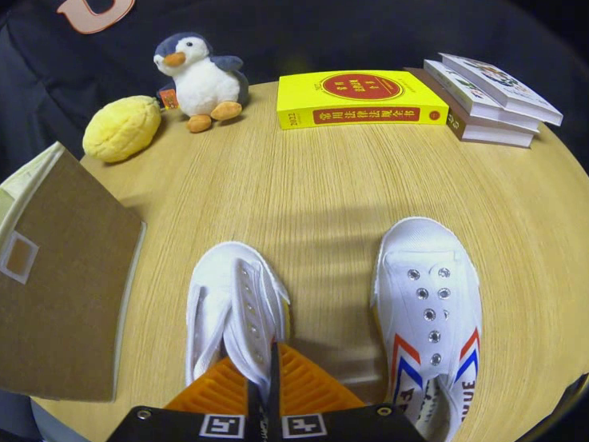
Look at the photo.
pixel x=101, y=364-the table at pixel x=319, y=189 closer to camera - Pixel x=101, y=364
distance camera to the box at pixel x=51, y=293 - 5 in
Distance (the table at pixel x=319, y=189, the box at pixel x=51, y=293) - 12 in
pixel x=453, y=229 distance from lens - 9 in
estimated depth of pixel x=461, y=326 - 6 in
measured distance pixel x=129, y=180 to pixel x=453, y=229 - 19 in
